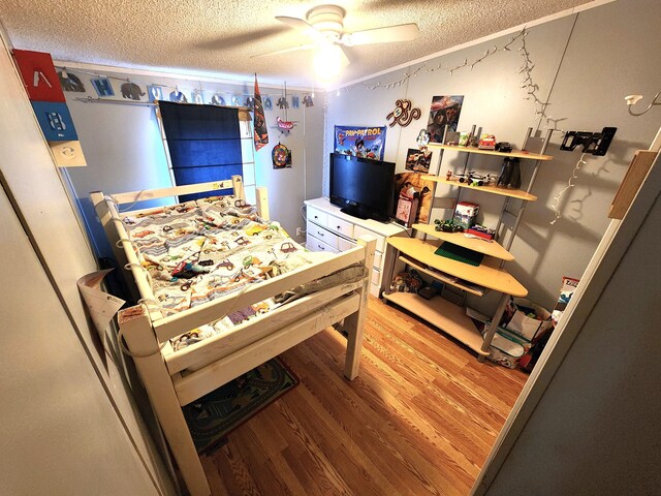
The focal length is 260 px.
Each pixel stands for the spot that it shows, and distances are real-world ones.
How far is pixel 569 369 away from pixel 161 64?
3.23 m

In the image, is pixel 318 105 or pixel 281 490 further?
pixel 318 105

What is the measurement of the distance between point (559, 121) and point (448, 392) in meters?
2.01

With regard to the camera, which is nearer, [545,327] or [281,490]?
[281,490]

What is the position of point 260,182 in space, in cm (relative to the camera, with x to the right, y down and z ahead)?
(-92, -86, 344)

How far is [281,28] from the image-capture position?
1549 mm

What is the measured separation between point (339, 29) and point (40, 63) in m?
1.34

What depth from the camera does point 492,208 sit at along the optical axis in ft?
7.27

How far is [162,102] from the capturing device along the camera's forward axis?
253 centimetres

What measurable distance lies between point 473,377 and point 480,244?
103 cm

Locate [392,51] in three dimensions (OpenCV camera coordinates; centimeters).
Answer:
(50, -158, 210)

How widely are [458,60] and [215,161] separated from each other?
2.57 m

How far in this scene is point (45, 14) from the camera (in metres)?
1.26

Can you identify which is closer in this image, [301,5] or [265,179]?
[301,5]

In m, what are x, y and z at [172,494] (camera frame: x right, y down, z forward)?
(-0.70, 1.09, 1.16)

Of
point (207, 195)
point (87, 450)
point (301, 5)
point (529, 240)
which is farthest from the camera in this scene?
point (207, 195)

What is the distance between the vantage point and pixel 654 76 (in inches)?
56.2

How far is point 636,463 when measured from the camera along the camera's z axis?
1.77 feet

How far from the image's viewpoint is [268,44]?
1.84m

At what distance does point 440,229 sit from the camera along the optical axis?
232 centimetres

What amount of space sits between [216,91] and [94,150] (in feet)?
4.24

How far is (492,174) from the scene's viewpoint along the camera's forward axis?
215cm

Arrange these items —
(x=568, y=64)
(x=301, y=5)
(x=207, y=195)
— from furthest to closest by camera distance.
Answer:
1. (x=207, y=195)
2. (x=568, y=64)
3. (x=301, y=5)
